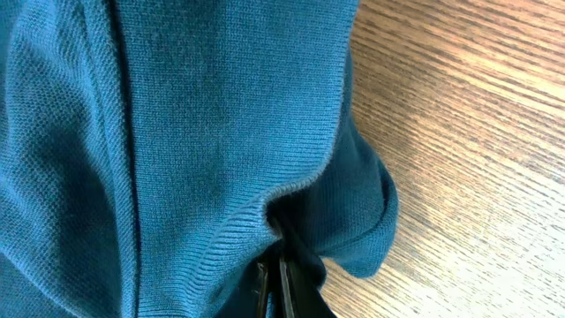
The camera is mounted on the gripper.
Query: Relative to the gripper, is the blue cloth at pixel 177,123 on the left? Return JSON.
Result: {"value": true}
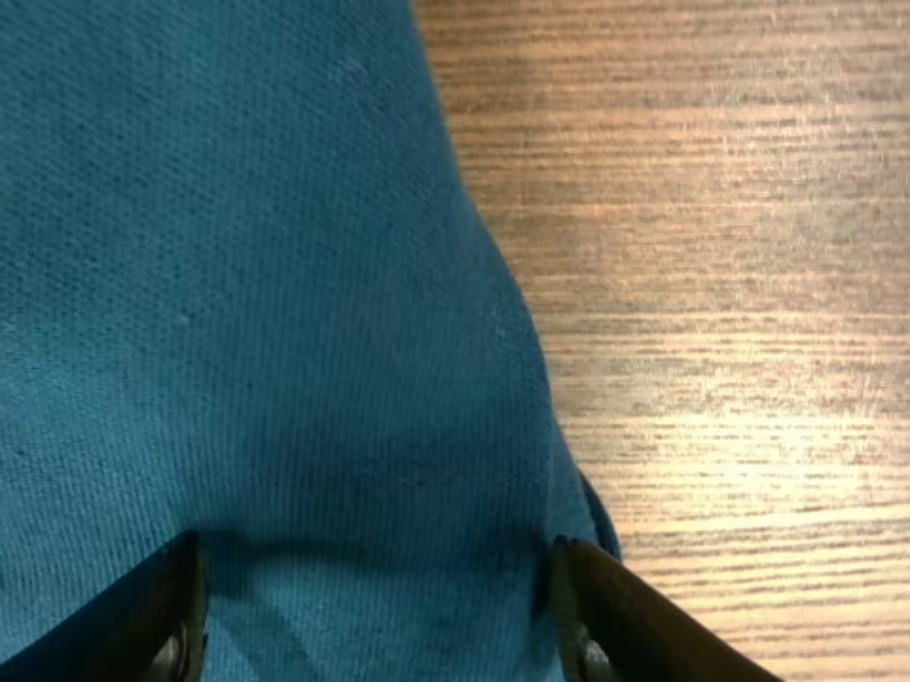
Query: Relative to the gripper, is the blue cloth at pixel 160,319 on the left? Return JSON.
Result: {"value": true}
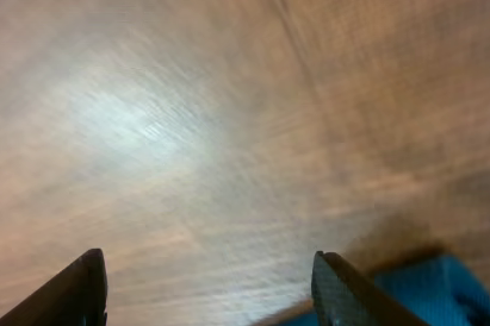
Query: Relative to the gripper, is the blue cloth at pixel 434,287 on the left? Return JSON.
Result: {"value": false}
